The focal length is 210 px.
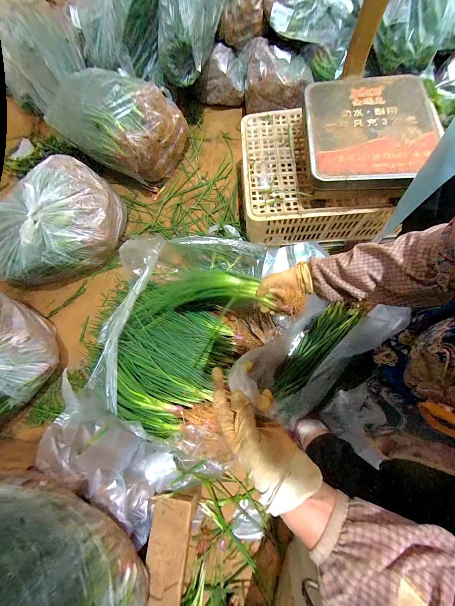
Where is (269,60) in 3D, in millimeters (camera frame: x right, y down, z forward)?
(146, -841, 733)

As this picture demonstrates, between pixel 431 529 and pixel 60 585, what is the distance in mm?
519

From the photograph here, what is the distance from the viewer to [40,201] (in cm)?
63.6

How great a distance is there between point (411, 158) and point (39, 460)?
1.164 meters

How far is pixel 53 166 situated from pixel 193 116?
588mm

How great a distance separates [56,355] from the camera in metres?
0.648

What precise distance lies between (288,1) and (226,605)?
1751mm

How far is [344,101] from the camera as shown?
0.547 m

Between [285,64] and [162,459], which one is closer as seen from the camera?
[162,459]

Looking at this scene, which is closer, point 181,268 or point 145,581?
point 145,581

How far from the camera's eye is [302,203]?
1.960ft

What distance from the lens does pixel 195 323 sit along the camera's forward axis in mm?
599

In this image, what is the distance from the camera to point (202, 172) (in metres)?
0.861

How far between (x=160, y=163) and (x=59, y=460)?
965 millimetres

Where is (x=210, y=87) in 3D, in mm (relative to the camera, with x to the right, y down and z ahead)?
(-69, -892, 875)

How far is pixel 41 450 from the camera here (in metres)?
0.546

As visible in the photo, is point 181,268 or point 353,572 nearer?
point 353,572

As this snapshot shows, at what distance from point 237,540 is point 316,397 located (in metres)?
0.432

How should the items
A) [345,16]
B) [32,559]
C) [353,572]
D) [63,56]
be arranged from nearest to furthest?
[353,572]
[32,559]
[345,16]
[63,56]

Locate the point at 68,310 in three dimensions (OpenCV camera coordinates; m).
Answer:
(-0.563, 0.027, 0.749)

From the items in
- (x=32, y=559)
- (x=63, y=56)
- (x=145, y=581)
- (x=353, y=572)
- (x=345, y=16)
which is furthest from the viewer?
(x=63, y=56)

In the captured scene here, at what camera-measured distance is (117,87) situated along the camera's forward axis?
685mm

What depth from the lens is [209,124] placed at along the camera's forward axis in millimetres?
914
